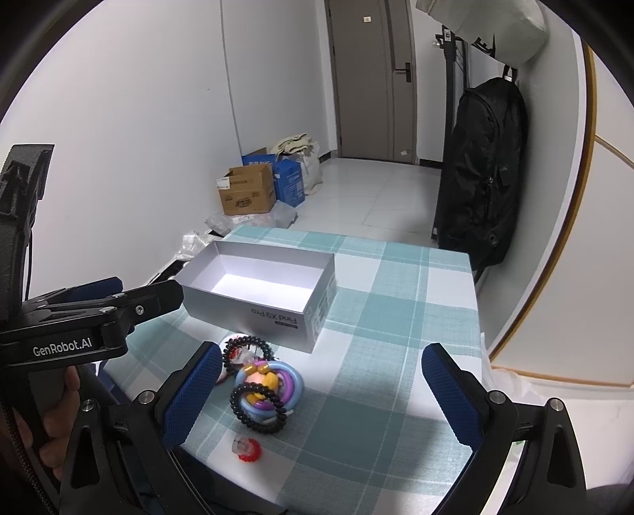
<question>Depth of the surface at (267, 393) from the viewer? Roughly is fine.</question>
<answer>I'd say 18 centimeters.</answer>
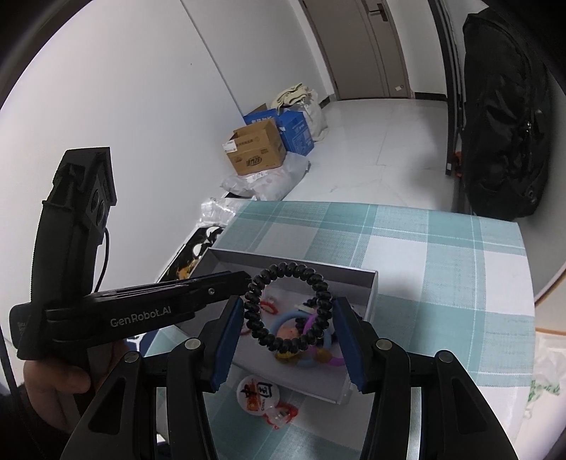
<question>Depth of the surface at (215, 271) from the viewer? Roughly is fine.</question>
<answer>I'd say 24 centimeters.</answer>
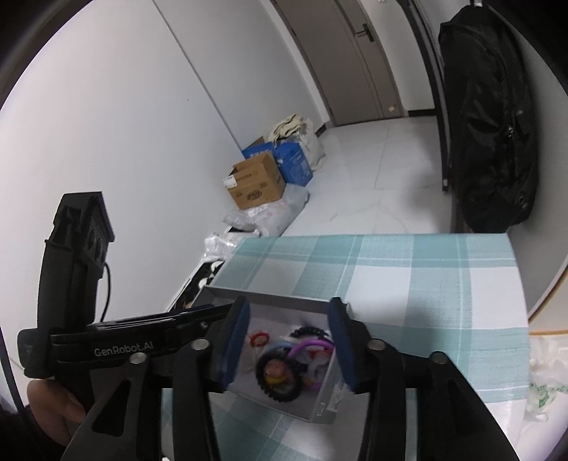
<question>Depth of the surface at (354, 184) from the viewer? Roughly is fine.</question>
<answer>I'd say 119 centimeters.</answer>
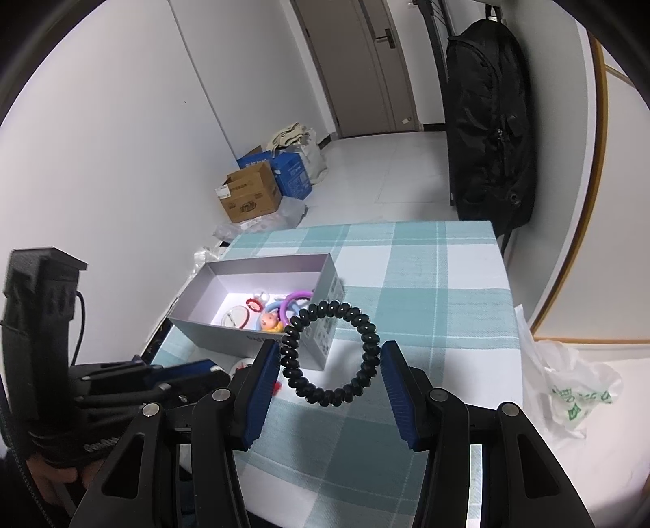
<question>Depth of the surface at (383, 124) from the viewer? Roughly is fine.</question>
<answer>I'd say 207 centimeters.</answer>
